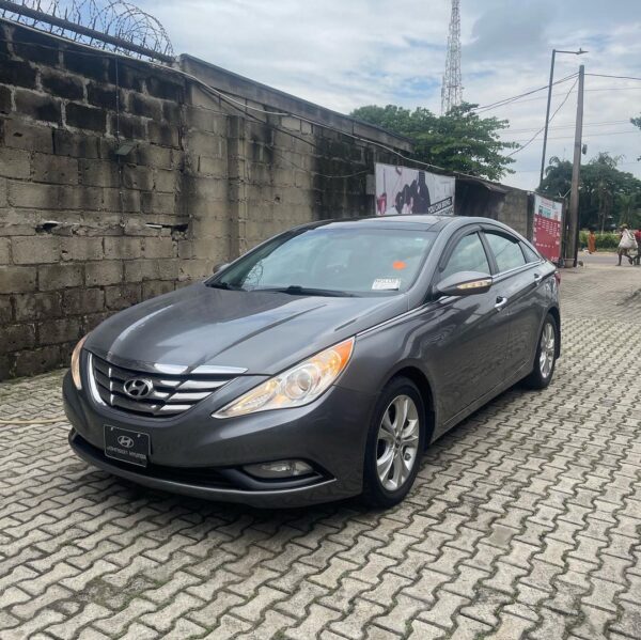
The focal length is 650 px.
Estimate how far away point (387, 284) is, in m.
3.82
